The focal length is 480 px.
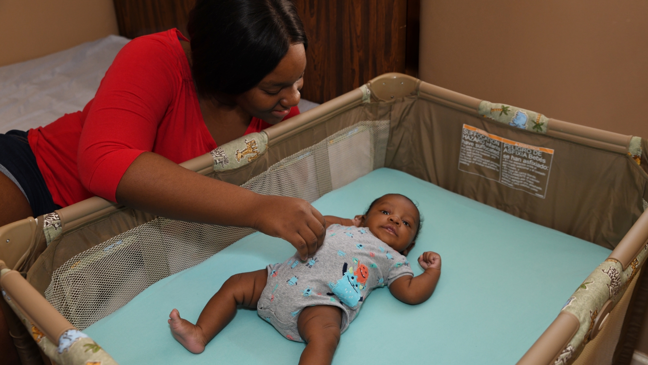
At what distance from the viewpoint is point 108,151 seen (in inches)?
34.2

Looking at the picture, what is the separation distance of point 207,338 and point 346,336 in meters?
0.29

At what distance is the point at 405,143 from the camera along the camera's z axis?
5.41ft

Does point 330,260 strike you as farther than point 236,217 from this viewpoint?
Yes

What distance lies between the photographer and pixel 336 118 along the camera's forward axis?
4.81 feet

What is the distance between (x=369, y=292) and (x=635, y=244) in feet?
1.84

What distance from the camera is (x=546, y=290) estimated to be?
116 centimetres

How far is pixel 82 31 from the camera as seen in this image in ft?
8.68

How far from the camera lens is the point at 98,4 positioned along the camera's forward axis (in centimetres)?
268

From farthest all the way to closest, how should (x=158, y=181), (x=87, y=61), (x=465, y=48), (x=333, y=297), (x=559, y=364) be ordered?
(x=87, y=61) > (x=465, y=48) > (x=333, y=297) > (x=158, y=181) > (x=559, y=364)

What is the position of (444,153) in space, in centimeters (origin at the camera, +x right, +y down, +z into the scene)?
(39, -9, 155)

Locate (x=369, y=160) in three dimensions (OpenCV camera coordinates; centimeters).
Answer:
(16, -7, 165)

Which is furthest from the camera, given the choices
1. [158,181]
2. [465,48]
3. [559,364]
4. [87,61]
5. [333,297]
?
[87,61]

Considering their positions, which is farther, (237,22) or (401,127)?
(401,127)

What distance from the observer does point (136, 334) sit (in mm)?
1034

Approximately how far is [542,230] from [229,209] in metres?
0.92

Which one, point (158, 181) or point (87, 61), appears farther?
point (87, 61)

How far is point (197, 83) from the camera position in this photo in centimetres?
110

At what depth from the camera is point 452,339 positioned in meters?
1.04

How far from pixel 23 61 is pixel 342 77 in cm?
172

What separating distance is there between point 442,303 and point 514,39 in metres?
0.87

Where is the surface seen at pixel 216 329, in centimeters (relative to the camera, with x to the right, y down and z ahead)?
(-23, 31, 102)

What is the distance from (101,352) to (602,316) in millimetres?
783
